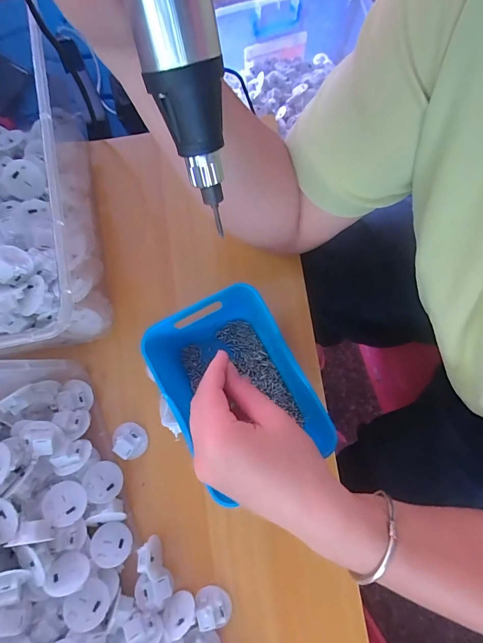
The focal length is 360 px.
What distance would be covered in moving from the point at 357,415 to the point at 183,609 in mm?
615

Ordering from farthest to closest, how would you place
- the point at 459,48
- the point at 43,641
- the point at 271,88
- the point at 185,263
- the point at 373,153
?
the point at 271,88, the point at 185,263, the point at 43,641, the point at 373,153, the point at 459,48

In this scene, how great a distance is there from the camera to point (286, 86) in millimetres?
835

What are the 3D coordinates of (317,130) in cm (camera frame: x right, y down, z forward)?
(5.3, -13.3, 25.2)

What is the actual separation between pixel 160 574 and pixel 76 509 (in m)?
0.090

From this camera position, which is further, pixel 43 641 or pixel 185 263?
pixel 185 263

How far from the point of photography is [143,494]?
0.337 meters

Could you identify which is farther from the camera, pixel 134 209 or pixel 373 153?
pixel 134 209

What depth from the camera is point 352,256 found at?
426 mm

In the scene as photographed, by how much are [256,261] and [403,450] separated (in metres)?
0.257

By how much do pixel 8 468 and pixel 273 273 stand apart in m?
0.271

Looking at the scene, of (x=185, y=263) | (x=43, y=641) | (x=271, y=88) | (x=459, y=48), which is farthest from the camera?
(x=271, y=88)

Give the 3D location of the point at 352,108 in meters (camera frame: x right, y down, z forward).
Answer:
(0.070, -0.135, 0.230)

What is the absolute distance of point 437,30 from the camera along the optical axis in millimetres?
185

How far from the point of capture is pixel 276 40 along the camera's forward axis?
904 mm

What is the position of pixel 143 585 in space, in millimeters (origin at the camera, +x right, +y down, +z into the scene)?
(-82, 222, 305)

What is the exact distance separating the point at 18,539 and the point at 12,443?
7.4cm

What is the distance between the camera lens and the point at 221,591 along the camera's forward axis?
316mm

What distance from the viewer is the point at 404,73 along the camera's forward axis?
0.205 m

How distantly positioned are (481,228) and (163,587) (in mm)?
364

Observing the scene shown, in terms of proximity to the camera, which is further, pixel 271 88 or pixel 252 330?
pixel 271 88

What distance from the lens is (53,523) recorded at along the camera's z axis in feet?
0.946

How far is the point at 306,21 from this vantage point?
911mm
